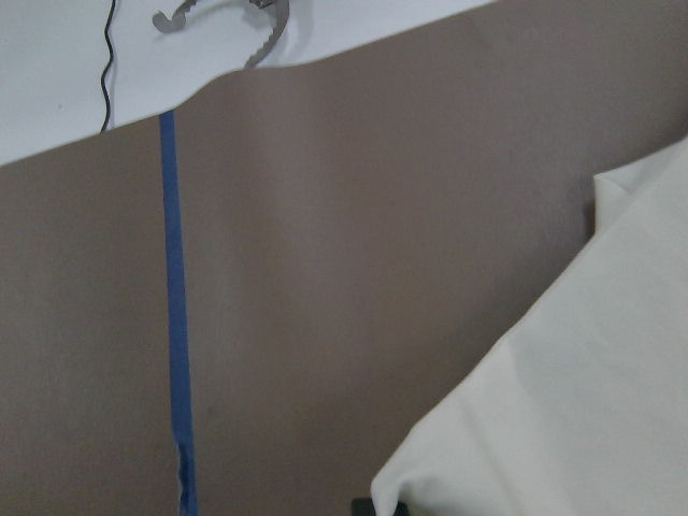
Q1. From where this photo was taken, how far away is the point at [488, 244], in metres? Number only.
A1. 0.240

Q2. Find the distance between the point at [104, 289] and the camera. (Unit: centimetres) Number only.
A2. 27.3

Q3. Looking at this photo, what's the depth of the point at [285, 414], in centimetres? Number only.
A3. 22.3

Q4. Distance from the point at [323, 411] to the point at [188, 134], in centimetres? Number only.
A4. 19.4

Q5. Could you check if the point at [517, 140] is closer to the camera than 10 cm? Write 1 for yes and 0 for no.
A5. 0

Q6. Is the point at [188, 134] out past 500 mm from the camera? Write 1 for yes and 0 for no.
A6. 0

